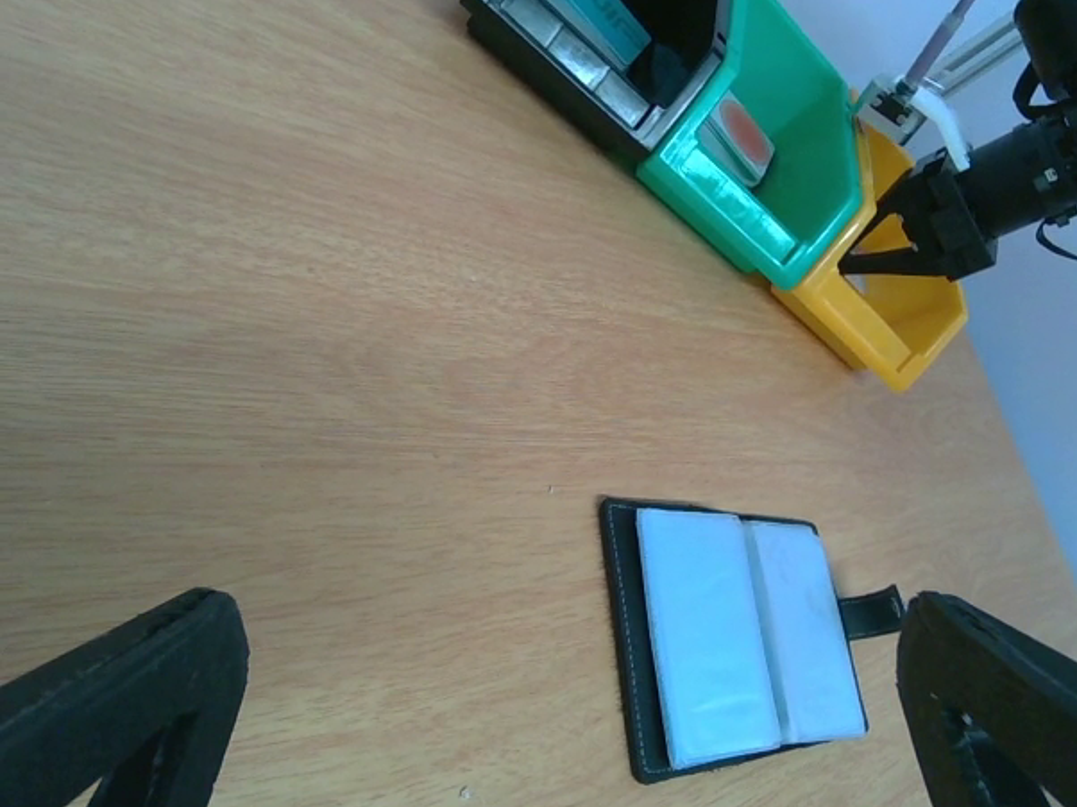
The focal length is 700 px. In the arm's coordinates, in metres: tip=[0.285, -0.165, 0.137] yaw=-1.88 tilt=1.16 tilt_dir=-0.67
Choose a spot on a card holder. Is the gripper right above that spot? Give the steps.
Card holder: at (716, 641)
Spot straight below the gripper: (252, 722)
Gap right in the image ≈ 0.170 m
Gap up in the image ≈ 0.045 m
Image right, in the arm's axes = (cos(yaw), sin(yaw)) = (cos(-1.88), sin(-1.88)) = (-0.304, -0.953)
Image up, in the arm's axes = (-sin(yaw), cos(yaw)) = (0.953, -0.304)
Move = gap right × image right + gap up × image up = 0.170 × (-0.304, -0.953) + 0.045 × (0.953, -0.304) = (-0.009, -0.176) m
Target = tip + move = (0.285, -0.165) + (-0.009, -0.176) = (0.276, -0.341) m
Distance to move = √((-0.009)² + (-0.176)²) = 0.176 m
Lined up (within 0.02 m)? 0.176 ≥ 0.02, so no
